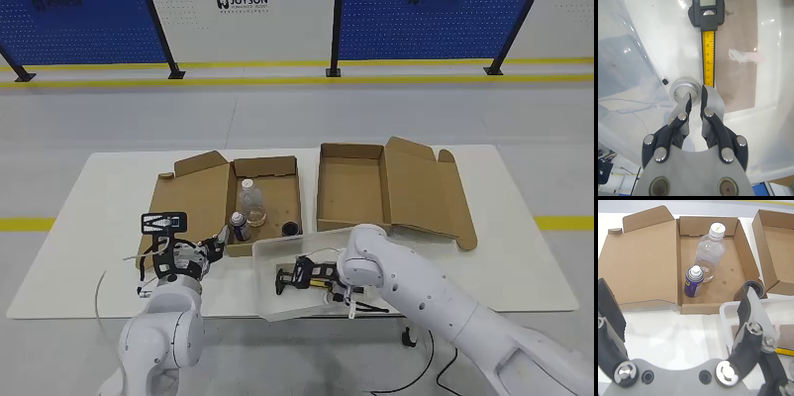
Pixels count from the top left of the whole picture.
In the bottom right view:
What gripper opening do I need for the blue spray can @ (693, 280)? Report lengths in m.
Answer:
Roughly 0.041 m.
